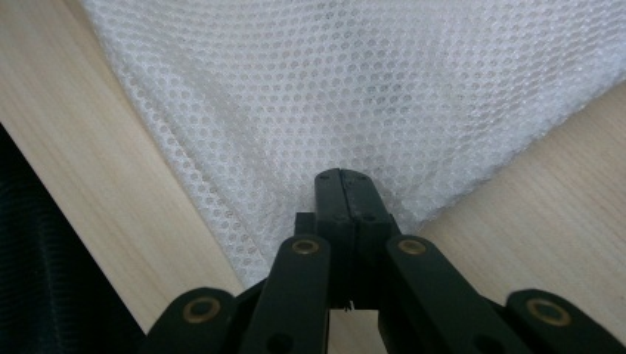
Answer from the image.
Find a desk and give the pixel. If something is missing from the image, reply N/A.
[518, 214]
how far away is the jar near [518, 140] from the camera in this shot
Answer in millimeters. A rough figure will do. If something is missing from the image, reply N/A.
N/A
Give me the depth of pixel [381, 106]. Answer in millimeters. A rough figure will do.
From where the picture was taken, pixel [381, 106] is about 100 mm away.
